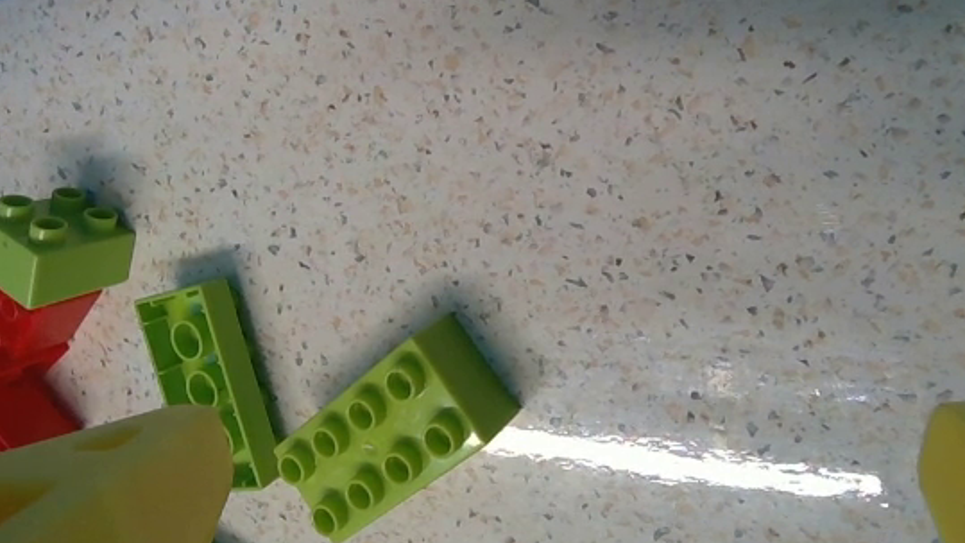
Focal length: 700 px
Q: For a 50 millimetres opening, is the studs-up green lego located at (428, 404) narrow enough? Return a boolean.
A: true
Q: Find which of the lime green lego located at (197, 350) and the studs-up green lego located at (428, 404) lies farther from the camera.
A: the lime green lego
Q: Taking depth into account, what's the distance between the studs-up green lego located at (428, 404) and the lime green lego located at (197, 350)? Roughly is fine. Don't use digits.
A: ninety-two millimetres
